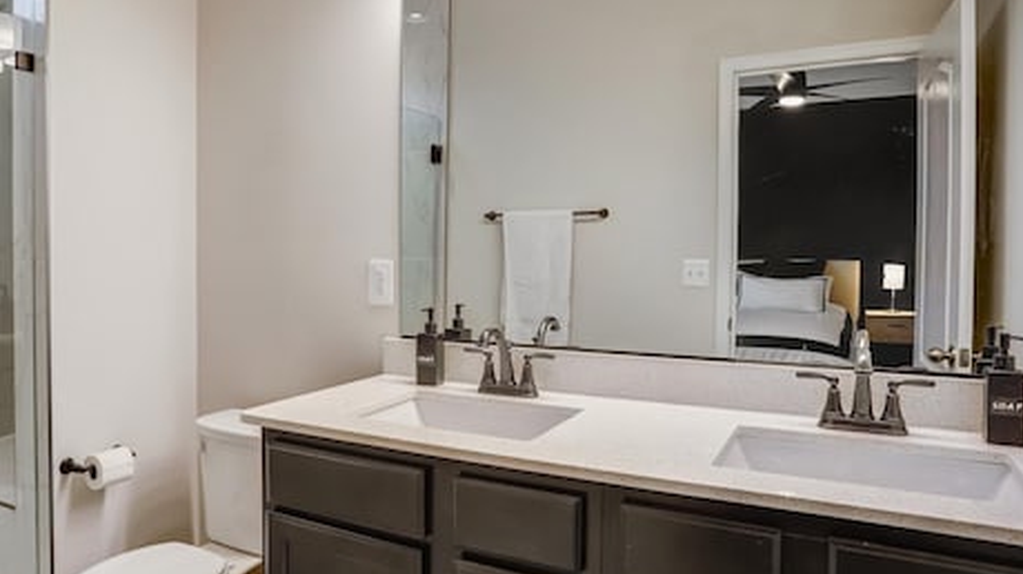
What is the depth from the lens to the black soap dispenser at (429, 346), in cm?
183.5
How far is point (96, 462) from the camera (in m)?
1.979
